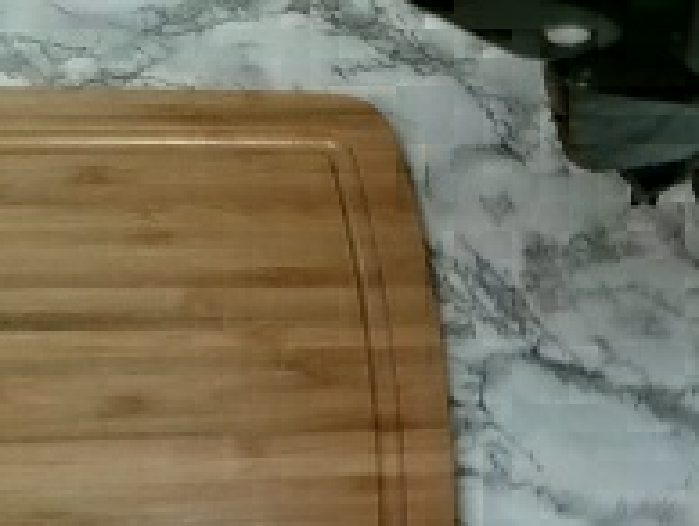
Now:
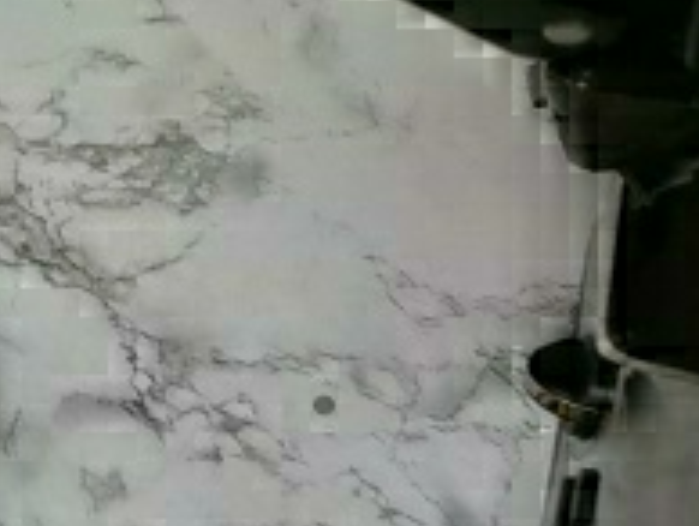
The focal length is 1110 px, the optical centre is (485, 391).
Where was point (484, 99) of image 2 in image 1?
out of view
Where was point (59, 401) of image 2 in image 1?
[451, 154]
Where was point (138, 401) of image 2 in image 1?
[503, 144]
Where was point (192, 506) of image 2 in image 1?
[560, 208]
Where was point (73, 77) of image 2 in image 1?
out of view
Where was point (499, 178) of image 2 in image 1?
out of view
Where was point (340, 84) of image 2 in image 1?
out of view
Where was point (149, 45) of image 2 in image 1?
out of view
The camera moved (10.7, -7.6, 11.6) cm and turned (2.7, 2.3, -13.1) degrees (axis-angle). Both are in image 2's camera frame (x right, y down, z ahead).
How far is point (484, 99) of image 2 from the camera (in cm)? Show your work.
In image 1: out of view, so can't triangulate
Estimated depth ~ 35.7 cm
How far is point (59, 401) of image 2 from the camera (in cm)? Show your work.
In image 1: (451, 154)
Lens distortion: small
Corrected for the turn = (451, 154) rotated by (-2.7, -2.3, 13.1) degrees = (456, 201)
Shift in x = 456 - 59 = 397 px
Pixels from centre = 456 - 485 = -29 px
Depth = (focal length * move right - pixels from centre * move ahead) / shift = (1110 * 10.7 - (-29) * 11.6) / 397 = (11877 - (-336.4)) / 397 = 12213.4 / 397 = 30.8 cm
